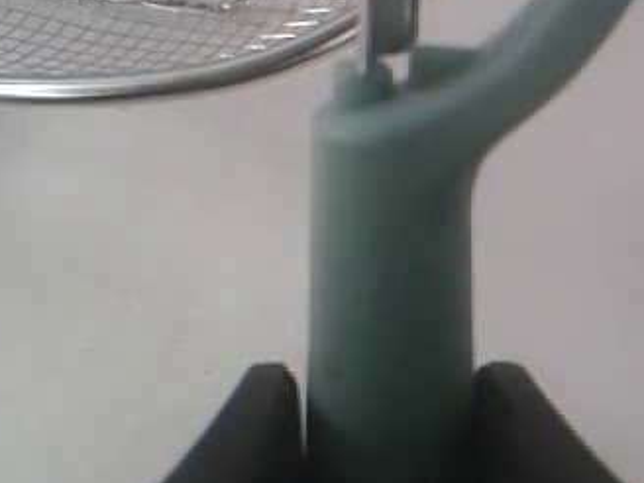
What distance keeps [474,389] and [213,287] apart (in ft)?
0.57

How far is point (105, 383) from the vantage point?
0.922 ft

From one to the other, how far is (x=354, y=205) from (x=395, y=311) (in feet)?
0.04

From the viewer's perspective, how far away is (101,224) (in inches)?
11.27

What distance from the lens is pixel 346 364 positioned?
105 mm

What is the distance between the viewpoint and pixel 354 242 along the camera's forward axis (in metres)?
0.10

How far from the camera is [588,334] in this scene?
248 mm

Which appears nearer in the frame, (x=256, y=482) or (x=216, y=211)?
(x=256, y=482)

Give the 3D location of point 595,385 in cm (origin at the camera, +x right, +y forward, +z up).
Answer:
(7.0, 24.6, -3.7)

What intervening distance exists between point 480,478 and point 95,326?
19.4 centimetres

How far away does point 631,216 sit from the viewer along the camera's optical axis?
247 millimetres

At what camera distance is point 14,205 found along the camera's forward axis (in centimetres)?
29.4

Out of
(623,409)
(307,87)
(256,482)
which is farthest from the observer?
(307,87)

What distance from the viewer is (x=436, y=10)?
0.864 feet

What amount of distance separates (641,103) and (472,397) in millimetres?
165

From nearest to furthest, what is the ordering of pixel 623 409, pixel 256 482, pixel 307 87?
pixel 256 482, pixel 623 409, pixel 307 87

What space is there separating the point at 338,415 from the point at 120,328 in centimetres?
18.6

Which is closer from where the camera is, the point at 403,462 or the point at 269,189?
the point at 403,462

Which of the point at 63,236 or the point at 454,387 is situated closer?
the point at 454,387

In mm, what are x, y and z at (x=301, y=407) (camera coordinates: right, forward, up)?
(-2, 120, -20)

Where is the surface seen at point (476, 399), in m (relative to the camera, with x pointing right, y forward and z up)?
(0.017, 0.107, -0.017)

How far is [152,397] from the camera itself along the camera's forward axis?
27.7 cm

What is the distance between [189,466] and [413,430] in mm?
24
